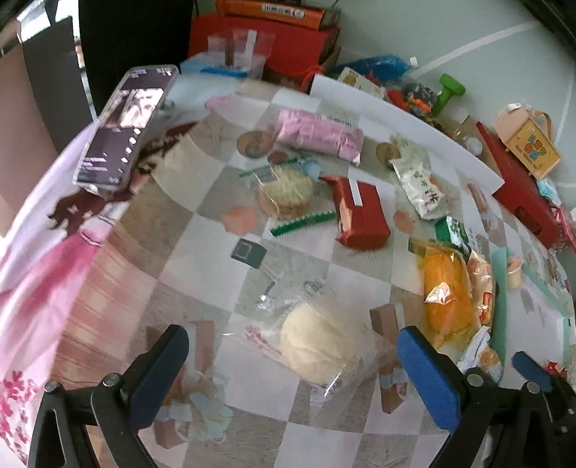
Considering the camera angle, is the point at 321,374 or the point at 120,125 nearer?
the point at 321,374

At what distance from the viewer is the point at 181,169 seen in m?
0.206

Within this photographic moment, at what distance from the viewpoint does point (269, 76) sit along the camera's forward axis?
458 mm

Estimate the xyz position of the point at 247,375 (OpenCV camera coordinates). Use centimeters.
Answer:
(-2.9, 9.7, 15.0)

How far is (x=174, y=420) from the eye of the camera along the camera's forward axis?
0.396ft

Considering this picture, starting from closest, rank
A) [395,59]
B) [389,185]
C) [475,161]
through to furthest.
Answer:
[389,185], [475,161], [395,59]

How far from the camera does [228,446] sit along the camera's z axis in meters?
0.119

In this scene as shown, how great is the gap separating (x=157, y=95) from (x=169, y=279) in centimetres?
20.1

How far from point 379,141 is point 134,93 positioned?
0.320 m

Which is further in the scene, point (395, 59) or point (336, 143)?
point (395, 59)

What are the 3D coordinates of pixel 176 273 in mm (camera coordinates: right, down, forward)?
(-85, 28, 174)

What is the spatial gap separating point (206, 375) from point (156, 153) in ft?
0.729

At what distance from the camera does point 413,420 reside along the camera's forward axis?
147 millimetres

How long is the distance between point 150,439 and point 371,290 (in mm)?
217

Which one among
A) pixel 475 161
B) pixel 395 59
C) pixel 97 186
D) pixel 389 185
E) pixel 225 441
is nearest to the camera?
pixel 225 441

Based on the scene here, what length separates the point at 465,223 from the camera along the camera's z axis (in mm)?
286

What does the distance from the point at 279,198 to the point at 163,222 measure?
3.84 inches

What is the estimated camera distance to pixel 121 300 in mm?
140

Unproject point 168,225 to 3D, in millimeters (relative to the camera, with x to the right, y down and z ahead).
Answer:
(-97, -9, 186)

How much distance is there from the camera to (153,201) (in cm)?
17.8

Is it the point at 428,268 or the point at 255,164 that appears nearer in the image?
the point at 428,268

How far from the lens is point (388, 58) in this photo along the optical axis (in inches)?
17.57

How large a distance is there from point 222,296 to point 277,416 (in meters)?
0.098
